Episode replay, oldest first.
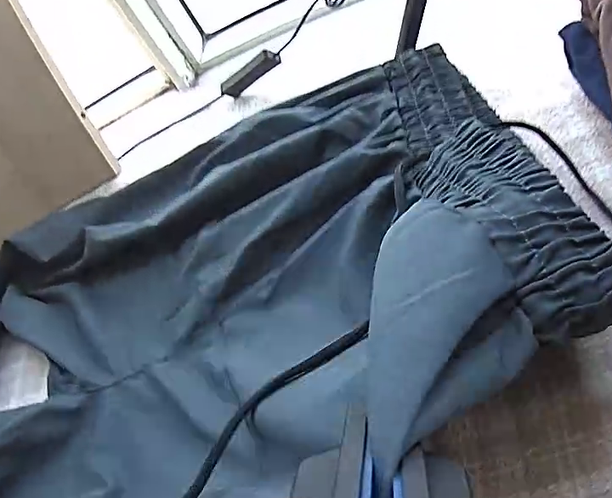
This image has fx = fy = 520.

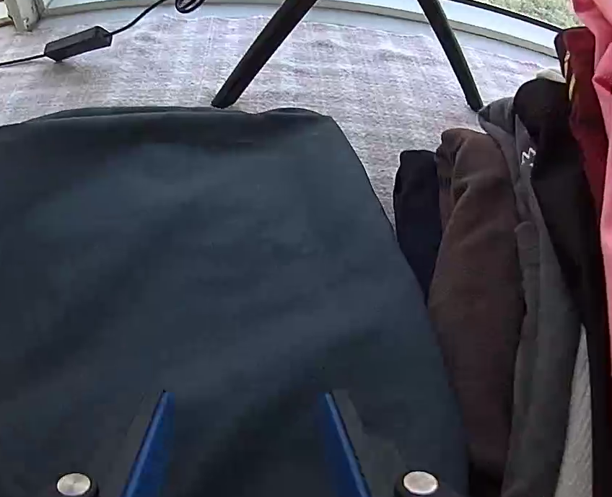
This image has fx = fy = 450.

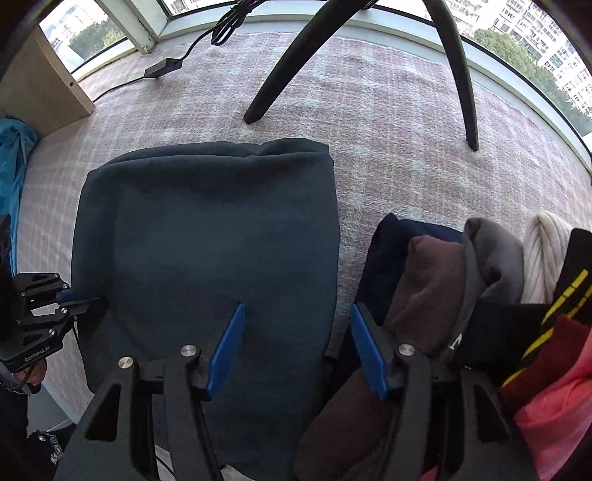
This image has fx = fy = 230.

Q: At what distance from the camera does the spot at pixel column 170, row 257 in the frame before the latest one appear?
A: About 0.205 m.
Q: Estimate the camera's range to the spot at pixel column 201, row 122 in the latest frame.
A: Its depth is about 0.179 m.
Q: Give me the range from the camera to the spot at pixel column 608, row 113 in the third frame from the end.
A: It's about 0.258 m away.
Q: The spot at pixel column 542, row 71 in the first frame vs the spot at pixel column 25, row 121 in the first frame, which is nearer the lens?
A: It looks like the spot at pixel column 542, row 71 in the first frame is nearer.
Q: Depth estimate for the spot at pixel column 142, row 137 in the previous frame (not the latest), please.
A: 0.248 m from the camera.
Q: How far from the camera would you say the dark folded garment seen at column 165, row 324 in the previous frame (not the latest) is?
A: Somewhere near 0.185 m.
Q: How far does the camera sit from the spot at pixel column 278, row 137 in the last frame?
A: The camera is 0.171 m from the spot at pixel column 278, row 137 in the last frame.
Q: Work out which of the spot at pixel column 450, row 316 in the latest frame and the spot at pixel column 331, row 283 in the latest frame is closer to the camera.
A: Pretty sure it's the spot at pixel column 450, row 316 in the latest frame.
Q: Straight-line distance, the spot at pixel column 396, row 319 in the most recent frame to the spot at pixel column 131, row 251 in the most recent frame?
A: Approximately 0.185 m.
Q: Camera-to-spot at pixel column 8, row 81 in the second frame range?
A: Around 0.328 m.
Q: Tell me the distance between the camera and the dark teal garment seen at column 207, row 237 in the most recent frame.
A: 0.142 m from the camera.
